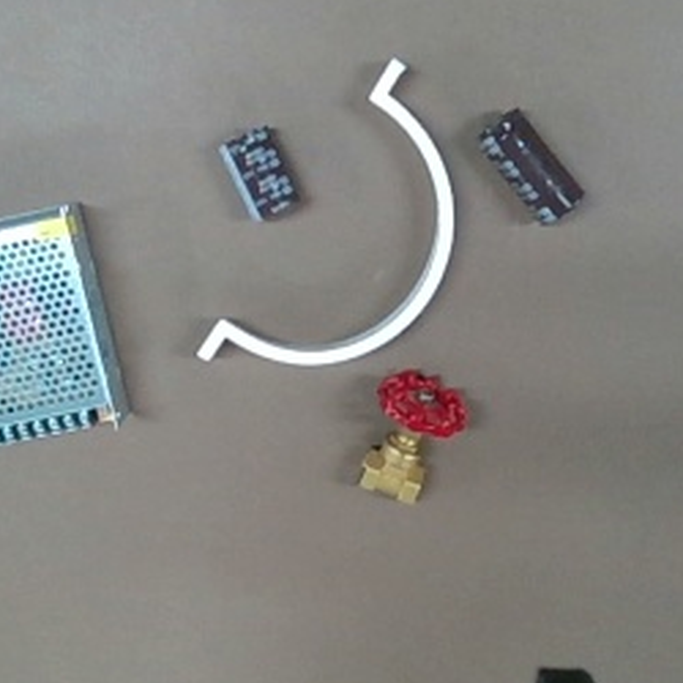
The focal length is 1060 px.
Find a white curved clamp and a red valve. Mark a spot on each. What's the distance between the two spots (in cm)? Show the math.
White curved clamp: pixel (337, 353), depth ≈ 60.0 cm
Red valve: pixel (416, 397), depth ≈ 59.6 cm
Offset in the image plane ≈ 5.1 cm
Depth offset = 60.0 − 59.6 = 0.4 cm
Distance = √(offset in the image plane² + depth offset²) = √(5.1² + 0.4²) = 5.1 cm
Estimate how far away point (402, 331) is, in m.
0.619
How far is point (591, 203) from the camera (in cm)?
60.1
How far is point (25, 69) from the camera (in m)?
0.604
